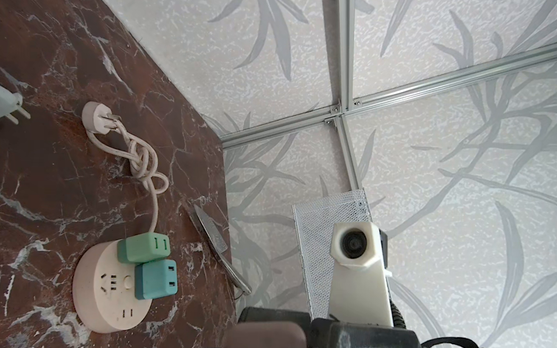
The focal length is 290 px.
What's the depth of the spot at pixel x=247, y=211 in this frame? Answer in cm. The spot at pixel x=247, y=211 sits about 84.5 cm away.
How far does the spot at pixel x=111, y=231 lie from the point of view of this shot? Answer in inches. Its depth is about 14.5 in.
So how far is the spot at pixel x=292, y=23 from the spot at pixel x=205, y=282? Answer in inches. About 20.9 in, straight-line.
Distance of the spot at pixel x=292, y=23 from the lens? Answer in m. It's 0.616 m away.
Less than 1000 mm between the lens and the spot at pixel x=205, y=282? yes
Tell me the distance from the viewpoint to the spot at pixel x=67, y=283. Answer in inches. About 11.4 in.
